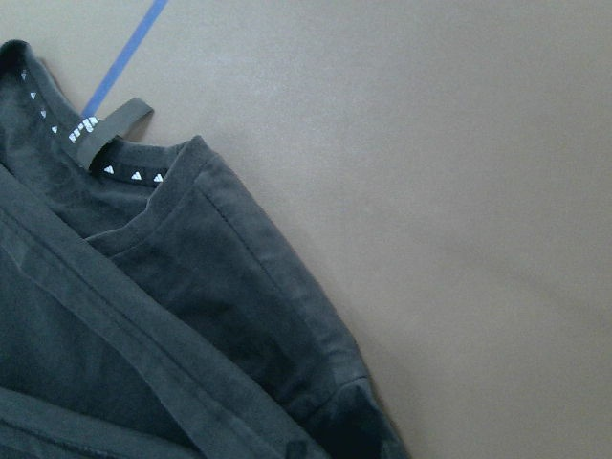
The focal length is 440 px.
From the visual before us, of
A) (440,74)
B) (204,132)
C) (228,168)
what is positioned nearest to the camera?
(440,74)

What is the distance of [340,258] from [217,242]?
0.208ft

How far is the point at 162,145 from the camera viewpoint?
10.24 inches

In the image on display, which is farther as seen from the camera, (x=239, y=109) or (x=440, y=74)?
(x=239, y=109)

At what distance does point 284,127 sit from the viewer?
0.767 feet

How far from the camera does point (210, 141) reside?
9.78 inches

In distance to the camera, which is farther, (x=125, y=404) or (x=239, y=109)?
(x=239, y=109)

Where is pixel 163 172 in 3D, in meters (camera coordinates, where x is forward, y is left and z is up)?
(0.247, 0.080, 0.031)

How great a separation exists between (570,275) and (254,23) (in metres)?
0.21

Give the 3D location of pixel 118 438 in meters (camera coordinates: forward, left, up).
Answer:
(0.211, 0.090, -0.100)

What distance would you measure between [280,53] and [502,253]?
0.513 feet

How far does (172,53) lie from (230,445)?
223 millimetres

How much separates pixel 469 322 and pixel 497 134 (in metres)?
0.08

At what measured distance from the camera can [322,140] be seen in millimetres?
225

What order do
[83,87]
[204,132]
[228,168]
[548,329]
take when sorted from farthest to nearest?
[83,87] → [204,132] → [228,168] → [548,329]

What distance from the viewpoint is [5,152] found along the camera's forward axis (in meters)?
0.29

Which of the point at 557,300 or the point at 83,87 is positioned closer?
the point at 557,300

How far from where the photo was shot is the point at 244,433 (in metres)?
0.19

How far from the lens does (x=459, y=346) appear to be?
18.3 centimetres

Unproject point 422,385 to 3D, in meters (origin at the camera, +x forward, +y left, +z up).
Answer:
(0.185, -0.048, -0.066)

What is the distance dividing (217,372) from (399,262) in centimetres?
9.7

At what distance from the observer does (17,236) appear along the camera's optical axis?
263mm

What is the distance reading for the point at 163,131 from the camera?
26.1 centimetres
